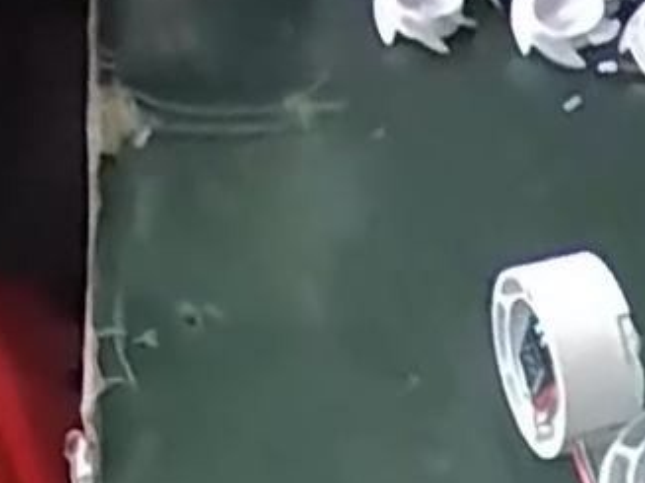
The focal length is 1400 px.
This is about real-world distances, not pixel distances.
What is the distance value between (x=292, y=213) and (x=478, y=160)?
0.238ft

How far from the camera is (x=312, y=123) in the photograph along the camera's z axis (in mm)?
532

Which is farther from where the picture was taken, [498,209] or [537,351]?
[498,209]

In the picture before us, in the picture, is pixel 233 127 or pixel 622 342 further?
pixel 233 127

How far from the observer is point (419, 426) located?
16.19 inches

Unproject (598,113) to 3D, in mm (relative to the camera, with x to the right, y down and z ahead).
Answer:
(106, -49, 535)

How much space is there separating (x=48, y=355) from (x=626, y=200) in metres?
0.44

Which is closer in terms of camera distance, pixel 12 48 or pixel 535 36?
pixel 535 36

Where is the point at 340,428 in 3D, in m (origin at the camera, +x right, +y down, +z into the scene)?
(0.005, 0.055, 0.409)

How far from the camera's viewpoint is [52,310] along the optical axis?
0.82 metres

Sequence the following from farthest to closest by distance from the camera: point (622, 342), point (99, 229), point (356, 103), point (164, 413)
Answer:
point (356, 103) → point (99, 229) → point (164, 413) → point (622, 342)

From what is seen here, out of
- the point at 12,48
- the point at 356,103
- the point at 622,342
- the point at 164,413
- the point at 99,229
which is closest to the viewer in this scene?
the point at 622,342

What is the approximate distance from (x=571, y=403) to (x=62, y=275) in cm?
46.6

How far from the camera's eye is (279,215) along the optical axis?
51.1cm

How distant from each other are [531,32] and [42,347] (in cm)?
41.7

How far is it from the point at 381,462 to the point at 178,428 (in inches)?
2.43

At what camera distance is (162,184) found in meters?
0.52

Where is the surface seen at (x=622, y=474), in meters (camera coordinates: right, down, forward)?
(0.080, 0.062, 0.370)

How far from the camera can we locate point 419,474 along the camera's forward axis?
400 mm

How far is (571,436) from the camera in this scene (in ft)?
1.23

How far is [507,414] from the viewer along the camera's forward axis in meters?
0.41

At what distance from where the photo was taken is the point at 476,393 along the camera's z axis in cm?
41.9

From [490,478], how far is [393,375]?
0.05 meters
